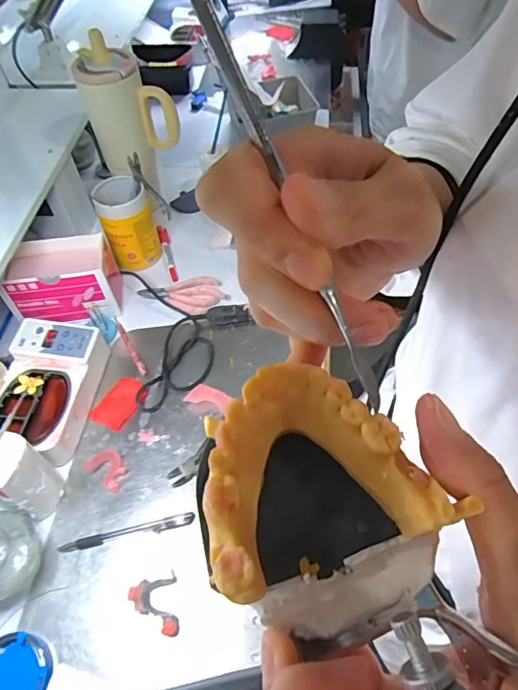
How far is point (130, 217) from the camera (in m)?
0.747
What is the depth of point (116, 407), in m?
0.657
